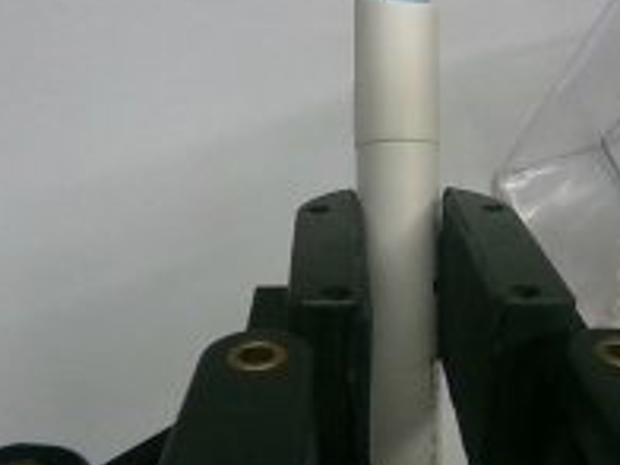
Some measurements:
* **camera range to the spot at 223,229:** 20 cm.
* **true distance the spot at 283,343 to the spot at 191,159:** 14 cm.
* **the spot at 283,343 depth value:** 7 cm.
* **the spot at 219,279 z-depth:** 19 cm.
